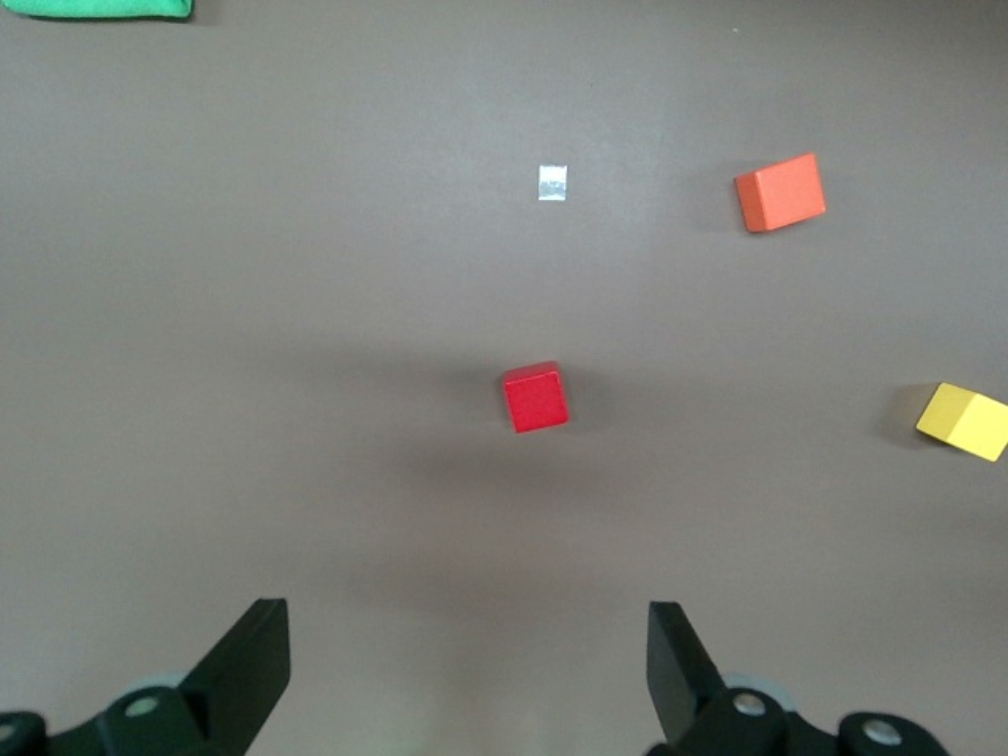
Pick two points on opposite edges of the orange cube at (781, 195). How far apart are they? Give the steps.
True span ≈ 5.1 cm
Edge pixels: (771, 164), (790, 224)
Apparent span = √((790 - 771)² + (224 - 164)²) = 63 px
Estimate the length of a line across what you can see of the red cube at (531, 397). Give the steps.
True span ≈ 5.2 cm
Edge pixels: (506, 403), (565, 391)
Apparent span = √((565 - 506)² + (403 - 391)²) = 60 px
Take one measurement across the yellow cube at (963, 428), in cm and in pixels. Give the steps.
True span ≈ 5.2 cm
Edge pixels: (956, 448), (978, 393)
Apparent span = √((978 - 956)² + (448 - 393)²) = 59 px
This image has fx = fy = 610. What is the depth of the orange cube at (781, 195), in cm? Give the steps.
Depth = focal length × true span / apparent span = 610 × 5.1 / 63 = 49.4 cm
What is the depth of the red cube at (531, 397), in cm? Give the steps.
Depth = focal length × true span / apparent span = 610 × 5.2 / 60 = 52.9 cm
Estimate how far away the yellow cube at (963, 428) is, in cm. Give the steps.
Depth = focal length × true span / apparent span = 610 × 5.2 / 59 = 53.8 cm
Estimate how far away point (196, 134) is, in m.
0.533
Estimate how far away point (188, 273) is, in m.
0.561
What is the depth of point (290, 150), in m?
0.535
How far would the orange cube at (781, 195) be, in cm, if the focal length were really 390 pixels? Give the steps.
Depth = focal length × true span / apparent span = 390 × 5.1 / 63 = 31.6 cm
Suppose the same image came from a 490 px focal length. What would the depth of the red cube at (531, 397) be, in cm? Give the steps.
Depth = focal length × true span / apparent span = 490 × 5.2 / 60 = 42.5 cm
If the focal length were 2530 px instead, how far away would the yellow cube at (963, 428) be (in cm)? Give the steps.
Depth = focal length × true span / apparent span = 2530 × 5.2 / 59 = 223.0 cm
